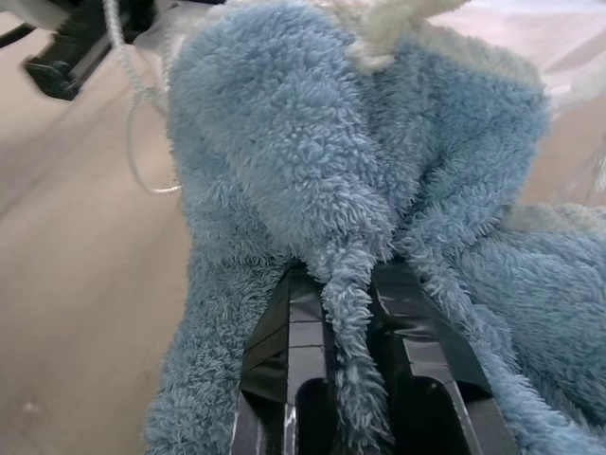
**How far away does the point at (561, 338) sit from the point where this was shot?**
7.6 centimetres

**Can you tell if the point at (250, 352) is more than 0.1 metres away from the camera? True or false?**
false

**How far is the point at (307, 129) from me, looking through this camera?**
7.4 centimetres

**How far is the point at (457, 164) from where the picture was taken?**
8.6 centimetres

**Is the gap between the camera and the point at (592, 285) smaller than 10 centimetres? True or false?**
true

